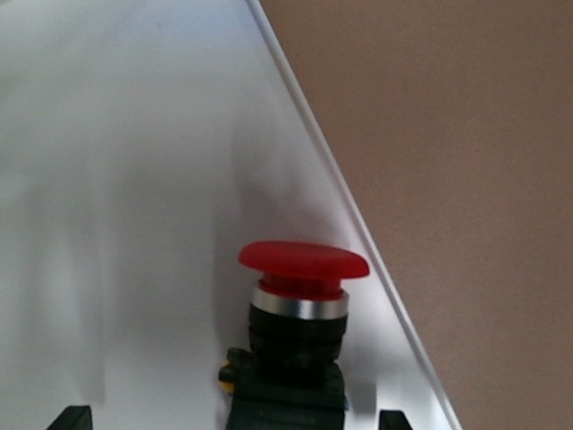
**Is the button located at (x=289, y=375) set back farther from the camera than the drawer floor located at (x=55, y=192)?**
no

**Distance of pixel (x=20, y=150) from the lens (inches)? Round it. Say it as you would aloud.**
seven inches

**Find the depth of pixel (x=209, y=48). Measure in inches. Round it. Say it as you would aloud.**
seven inches

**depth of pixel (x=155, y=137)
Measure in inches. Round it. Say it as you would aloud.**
seven inches

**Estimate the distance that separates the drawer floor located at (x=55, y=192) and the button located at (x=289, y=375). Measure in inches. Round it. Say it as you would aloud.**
four inches

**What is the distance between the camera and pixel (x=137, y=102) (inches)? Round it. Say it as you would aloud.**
seven inches

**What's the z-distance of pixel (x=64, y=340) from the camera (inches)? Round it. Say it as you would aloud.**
seven inches

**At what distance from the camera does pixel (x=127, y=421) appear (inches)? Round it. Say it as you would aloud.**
seven inches

